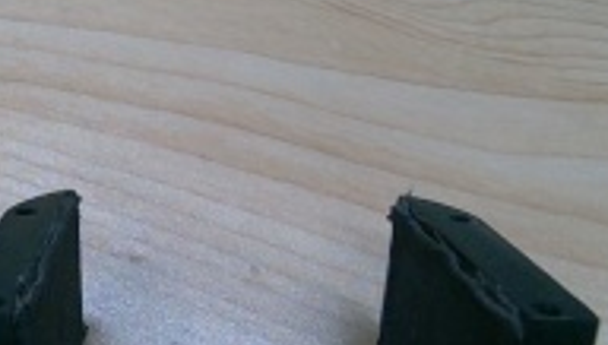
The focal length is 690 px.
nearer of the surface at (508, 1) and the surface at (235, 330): the surface at (235, 330)
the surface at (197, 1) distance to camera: 15.9 cm
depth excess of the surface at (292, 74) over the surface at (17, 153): 2.5 cm
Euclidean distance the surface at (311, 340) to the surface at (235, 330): 1.2 cm
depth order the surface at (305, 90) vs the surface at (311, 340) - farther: the surface at (305, 90)
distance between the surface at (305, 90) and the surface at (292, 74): 0.5 cm
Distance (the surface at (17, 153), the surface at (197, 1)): 5.8 cm
